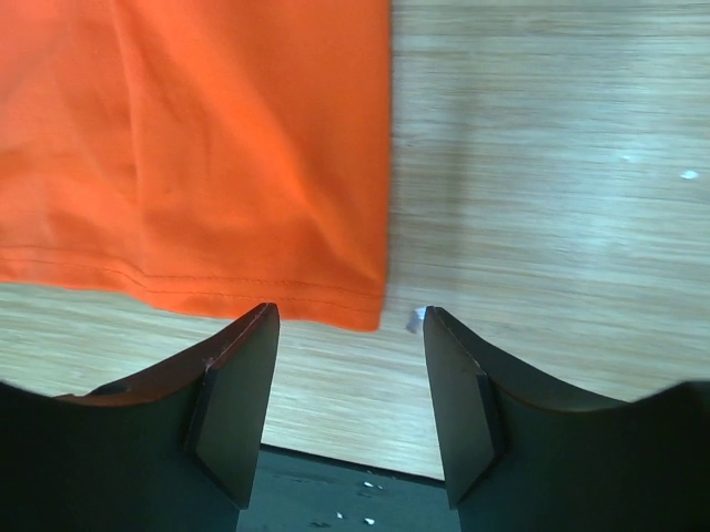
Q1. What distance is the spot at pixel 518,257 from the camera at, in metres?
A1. 0.170 m.

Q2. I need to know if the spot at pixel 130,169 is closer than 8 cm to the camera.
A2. No.

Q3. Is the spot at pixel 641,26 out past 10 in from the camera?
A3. No.

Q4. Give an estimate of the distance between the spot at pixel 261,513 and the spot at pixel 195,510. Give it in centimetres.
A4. The distance is about 20.7 cm.

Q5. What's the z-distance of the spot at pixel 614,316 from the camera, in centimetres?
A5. Depth: 17.0 cm.

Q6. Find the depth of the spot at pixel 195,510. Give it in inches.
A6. It's about 3.1 in away.

